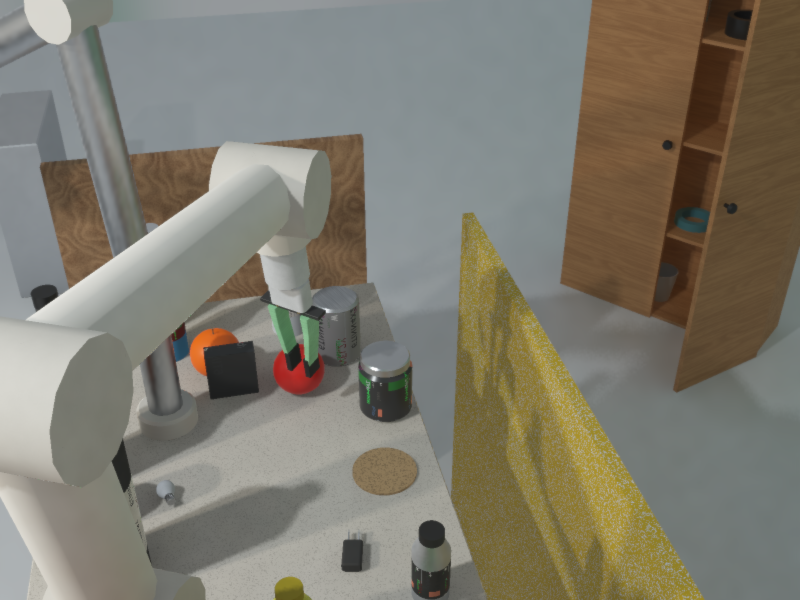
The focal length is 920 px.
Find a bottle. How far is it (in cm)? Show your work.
Position in the image: (431, 563)
Endpoints: (411, 560), (450, 560)
Span in pixels = 450 - 411 = 39 px
Real span ≈ 4.4 cm
Distance from the camera = focal length · real span / span in pixels = 920 · 4.4 / 39 = 103.8 cm
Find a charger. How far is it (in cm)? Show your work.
Position in the image: (352, 554)
Endpoints: (352, 539), (352, 571)
Span in pixels = 571 - 539 = 32 px
Real span ≈ 4.0 cm
Distance from the camera = focal length · real span / span in pixels = 920 · 4.0 / 32 = 115.0 cm
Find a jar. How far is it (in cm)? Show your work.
Position in the image: (385, 381)
Endpoints: (385, 341), (385, 421)
Span in pixels = 421 - 341 = 80 px
Real span ≈ 11.6 cm
Distance from the camera = focal length · real span / span in pixels = 920 · 11.6 / 80 = 133.4 cm
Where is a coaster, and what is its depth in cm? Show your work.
Position in the image: (384, 471)
Endpoints: (352, 471), (416, 471)
Span in pixels = 416 - 352 = 64 px
Real span ≈ 8.8 cm
Distance from the camera = focal length · real span / span in pixels = 920 · 8.8 / 64 = 126.5 cm
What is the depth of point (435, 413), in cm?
243.0
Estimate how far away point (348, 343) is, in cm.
143.3
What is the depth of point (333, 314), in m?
1.395
